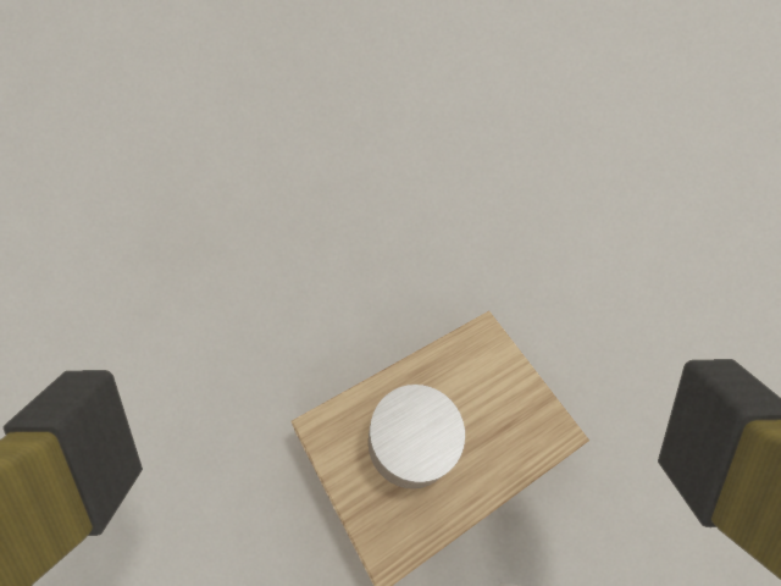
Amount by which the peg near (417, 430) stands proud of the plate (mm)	15 millimetres
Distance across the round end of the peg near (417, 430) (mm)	27 millimetres
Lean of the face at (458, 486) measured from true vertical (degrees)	90°
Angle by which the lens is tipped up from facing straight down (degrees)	30°
